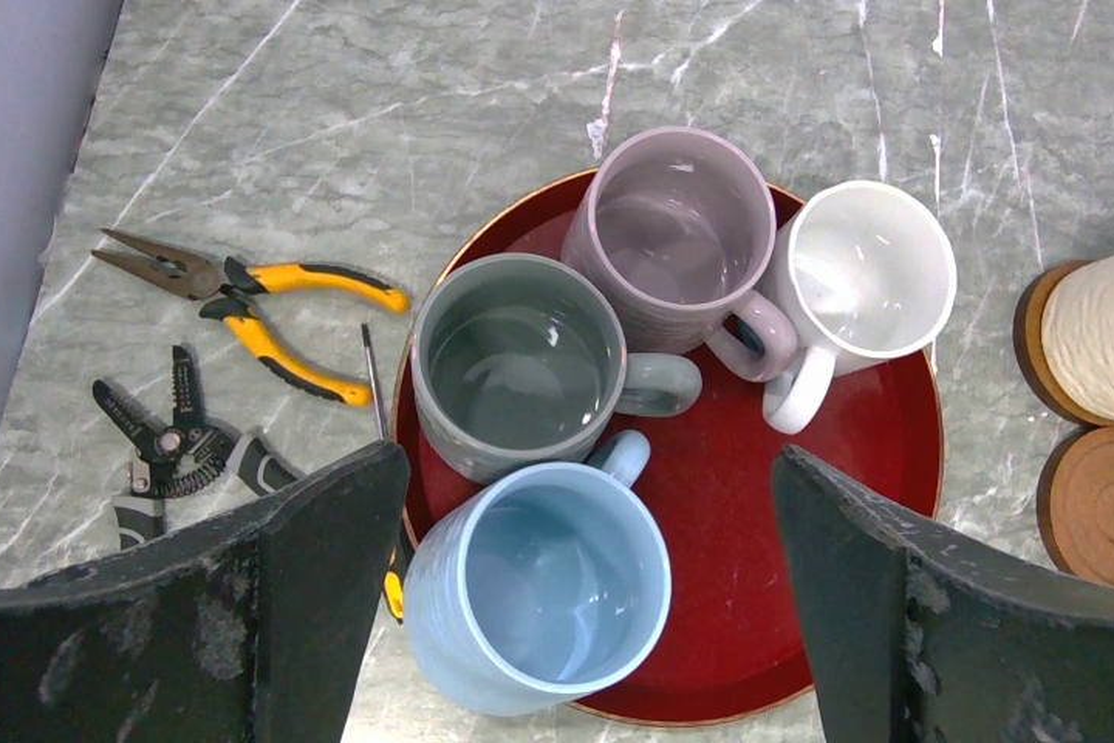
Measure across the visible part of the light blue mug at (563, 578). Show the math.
Real size ≈ 11.4 cm
Edge pixels: (409, 635), (662, 542)
Size in the image = sqrt((662 - 409)^2 + (635 - 542)^2) = 270 px
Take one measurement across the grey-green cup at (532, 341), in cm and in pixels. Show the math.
Real size ≈ 9.4 cm
Edge pixels: (492, 257), (586, 454)
Size in the image = sqrt((586 - 492)^2 + (454 - 257)^2) = 218 px
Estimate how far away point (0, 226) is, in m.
0.340
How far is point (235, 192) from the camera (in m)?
0.366
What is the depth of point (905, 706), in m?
0.082
